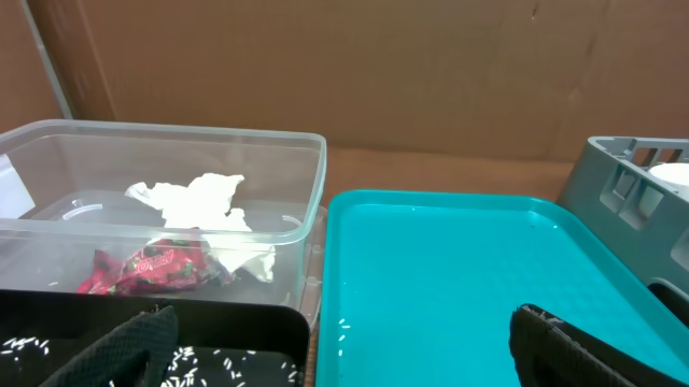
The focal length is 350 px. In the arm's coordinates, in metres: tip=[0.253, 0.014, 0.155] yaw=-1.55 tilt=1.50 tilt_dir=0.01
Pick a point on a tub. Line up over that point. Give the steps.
Tub: pixel (301, 151)
Spot straight below the gripper: below the image
Offset right in the image ~ -0.041 m
Offset up in the image ~ 0.285 m
Image right, in the arm's axes = (cos(yaw), sin(yaw)) = (cos(-1.55), sin(-1.55)) = (0.021, -1.000)
Image up, in the arm's axes = (-sin(yaw), cos(yaw)) = (1.000, 0.021)
Move = offset right * image right + offset up * image up = -0.041 * (0.021, -1.000) + 0.285 * (1.000, 0.021) = (0.284, 0.047) m
Goal = tip + move = (0.253, 0.014) + (0.284, 0.047) = (0.537, 0.061) m
Length of the move = sqrt(0.284**2 + 0.047**2) = 0.288 m
Lined up to begin with (within 0.02 m)? 0.288 >= 0.02, so no
